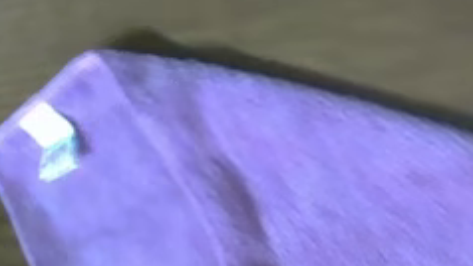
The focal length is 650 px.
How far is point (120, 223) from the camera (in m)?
0.32
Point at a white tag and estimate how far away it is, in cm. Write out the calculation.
Pixel: (46, 126)
Endpoints: (37, 103), (65, 173)
Apparent size = sqrt((65 - 37)^2 + (173 - 103)^2) = 75 px
Physical size ≈ 3.7 cm
Distance from the camera = focal length * physical size / apparent size = 650 * 3.7 / 75 = 32.1 cm
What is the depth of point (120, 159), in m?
0.32
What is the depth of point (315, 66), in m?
0.29
